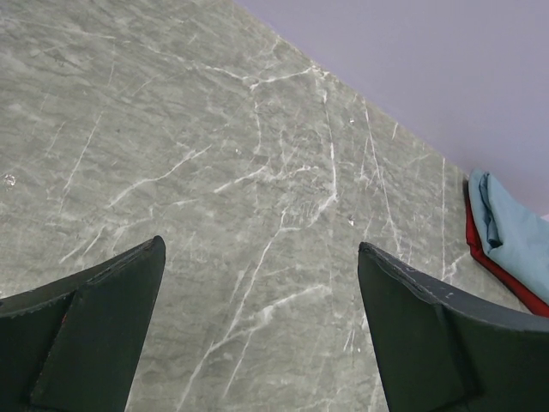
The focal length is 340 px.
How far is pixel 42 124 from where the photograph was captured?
274 millimetres

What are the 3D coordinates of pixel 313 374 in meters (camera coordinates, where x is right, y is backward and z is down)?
(0.039, -0.319, 0.159)

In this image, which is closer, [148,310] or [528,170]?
[148,310]

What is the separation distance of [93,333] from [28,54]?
1.018 ft

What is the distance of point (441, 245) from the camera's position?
0.554 metres

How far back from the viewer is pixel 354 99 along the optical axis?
0.596 m

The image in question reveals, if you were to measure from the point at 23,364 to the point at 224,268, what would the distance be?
247mm

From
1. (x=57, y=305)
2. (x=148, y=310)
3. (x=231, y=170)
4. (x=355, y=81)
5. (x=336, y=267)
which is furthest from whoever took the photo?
(x=355, y=81)

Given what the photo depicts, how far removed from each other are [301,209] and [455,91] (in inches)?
15.79

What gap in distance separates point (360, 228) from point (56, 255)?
1.136ft

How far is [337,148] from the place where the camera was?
1.639 ft

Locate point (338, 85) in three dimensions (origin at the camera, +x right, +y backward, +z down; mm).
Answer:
(114, -583, -214)

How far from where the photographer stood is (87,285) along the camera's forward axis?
0.299 ft

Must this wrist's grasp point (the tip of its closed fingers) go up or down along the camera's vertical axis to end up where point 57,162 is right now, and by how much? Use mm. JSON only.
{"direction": "up", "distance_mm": 54}

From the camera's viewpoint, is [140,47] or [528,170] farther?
[528,170]

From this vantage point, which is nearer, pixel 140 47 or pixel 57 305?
pixel 57 305

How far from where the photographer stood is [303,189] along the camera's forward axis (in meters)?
0.421

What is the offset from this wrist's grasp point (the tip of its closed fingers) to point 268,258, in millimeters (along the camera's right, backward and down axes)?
(2, -197, 34)

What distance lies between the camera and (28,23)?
30.5cm

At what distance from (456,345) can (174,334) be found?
239 millimetres

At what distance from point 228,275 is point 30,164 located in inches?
7.25

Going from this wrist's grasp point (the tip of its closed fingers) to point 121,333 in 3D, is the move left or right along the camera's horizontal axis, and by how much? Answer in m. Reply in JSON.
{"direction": "left", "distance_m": 0.044}

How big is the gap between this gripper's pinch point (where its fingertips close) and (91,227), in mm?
178

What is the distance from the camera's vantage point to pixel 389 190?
534 mm

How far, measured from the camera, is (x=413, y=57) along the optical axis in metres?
0.549

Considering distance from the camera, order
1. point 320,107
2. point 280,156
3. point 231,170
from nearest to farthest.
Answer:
point 231,170 → point 280,156 → point 320,107

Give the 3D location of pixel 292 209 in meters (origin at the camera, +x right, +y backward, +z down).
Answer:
(0.022, -0.394, 0.002)
